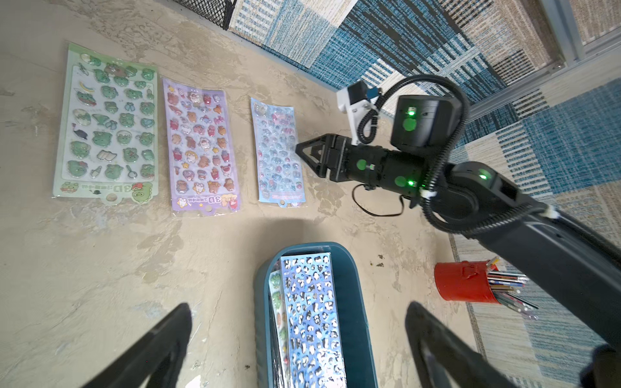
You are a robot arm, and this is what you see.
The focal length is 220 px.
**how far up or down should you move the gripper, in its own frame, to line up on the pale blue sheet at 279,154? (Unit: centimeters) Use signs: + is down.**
4.2

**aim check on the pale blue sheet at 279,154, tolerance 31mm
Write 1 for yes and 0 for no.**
0

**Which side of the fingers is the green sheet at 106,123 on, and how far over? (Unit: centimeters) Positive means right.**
-24.3

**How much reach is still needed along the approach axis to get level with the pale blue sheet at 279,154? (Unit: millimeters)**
324

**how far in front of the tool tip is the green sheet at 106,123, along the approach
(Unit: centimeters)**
21.5

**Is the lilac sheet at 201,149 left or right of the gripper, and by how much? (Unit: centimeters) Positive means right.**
-14.9

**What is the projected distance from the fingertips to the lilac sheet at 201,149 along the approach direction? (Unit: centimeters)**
25.7

